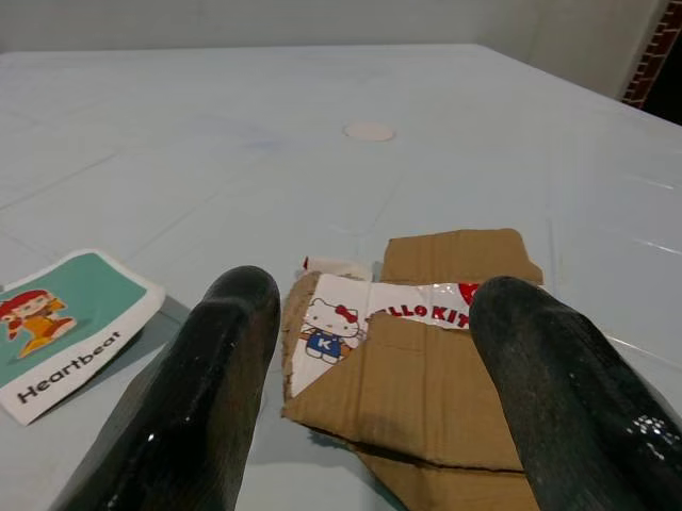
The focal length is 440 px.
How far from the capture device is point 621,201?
1.063 feet

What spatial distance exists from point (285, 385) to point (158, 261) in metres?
0.12

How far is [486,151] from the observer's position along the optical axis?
38.2 cm

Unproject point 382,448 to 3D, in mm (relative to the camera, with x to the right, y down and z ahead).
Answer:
(14, 67, 150)

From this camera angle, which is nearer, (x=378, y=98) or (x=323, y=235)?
(x=323, y=235)

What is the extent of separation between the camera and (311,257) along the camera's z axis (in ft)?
0.79

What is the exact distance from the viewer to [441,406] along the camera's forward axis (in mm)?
158

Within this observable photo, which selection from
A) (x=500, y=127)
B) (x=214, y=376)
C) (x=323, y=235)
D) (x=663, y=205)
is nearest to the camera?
(x=214, y=376)

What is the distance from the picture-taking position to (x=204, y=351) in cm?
6.7

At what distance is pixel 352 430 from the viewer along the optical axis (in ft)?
0.49

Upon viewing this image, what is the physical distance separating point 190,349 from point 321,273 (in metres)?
0.16

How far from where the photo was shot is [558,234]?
0.918ft

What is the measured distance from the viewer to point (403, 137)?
1.292 feet

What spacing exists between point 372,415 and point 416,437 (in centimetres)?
1.7

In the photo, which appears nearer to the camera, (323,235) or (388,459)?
(388,459)

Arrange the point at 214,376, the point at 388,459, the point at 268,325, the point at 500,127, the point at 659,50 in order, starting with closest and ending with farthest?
1. the point at 214,376
2. the point at 268,325
3. the point at 388,459
4. the point at 500,127
5. the point at 659,50

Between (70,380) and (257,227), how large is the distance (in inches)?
5.05

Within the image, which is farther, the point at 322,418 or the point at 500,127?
the point at 500,127

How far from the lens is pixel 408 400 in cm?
15.9

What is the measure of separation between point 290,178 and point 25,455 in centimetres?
22.2

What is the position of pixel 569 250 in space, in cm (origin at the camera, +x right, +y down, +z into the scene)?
(14.1, -0.4, 26.6)

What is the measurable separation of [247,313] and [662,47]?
1216 millimetres

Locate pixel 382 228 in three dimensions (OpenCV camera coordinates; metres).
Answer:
(0.025, -0.017, 0.270)
